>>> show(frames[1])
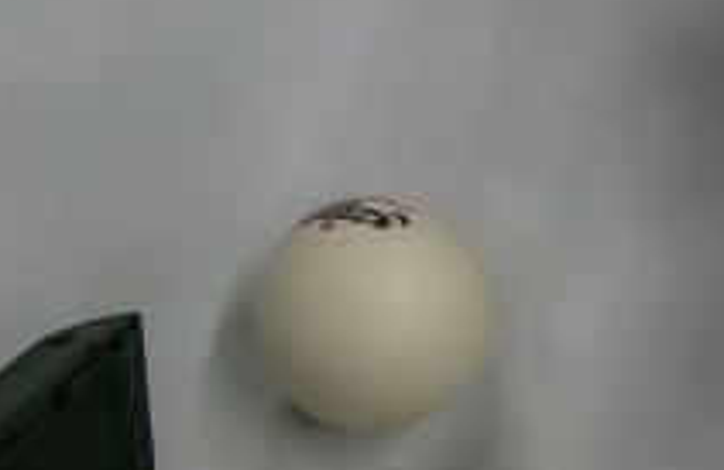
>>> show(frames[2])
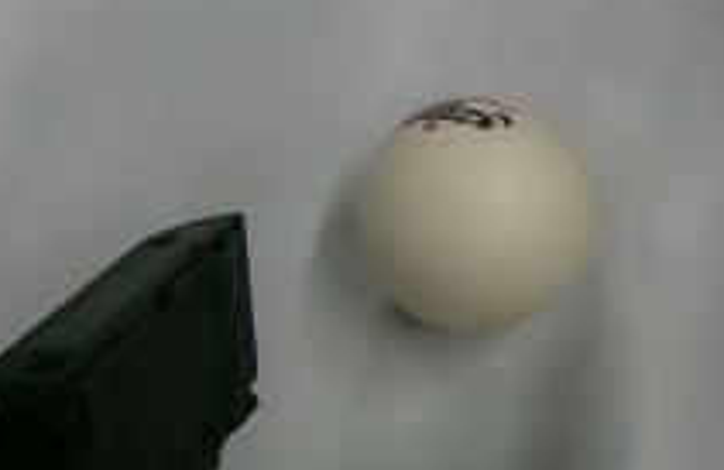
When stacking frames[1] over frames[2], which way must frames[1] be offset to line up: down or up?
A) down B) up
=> B) up
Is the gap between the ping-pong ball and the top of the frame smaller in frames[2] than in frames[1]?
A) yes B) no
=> A) yes
